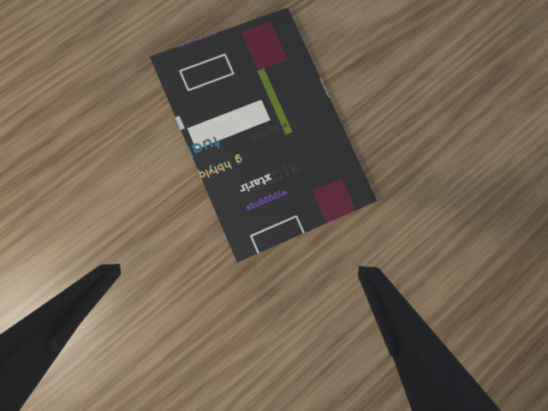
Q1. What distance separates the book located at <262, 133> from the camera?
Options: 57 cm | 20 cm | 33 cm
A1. 33 cm

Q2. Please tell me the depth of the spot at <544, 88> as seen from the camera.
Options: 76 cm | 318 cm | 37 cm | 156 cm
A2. 37 cm

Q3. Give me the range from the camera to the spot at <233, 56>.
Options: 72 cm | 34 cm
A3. 34 cm

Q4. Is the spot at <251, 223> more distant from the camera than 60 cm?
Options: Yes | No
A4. No

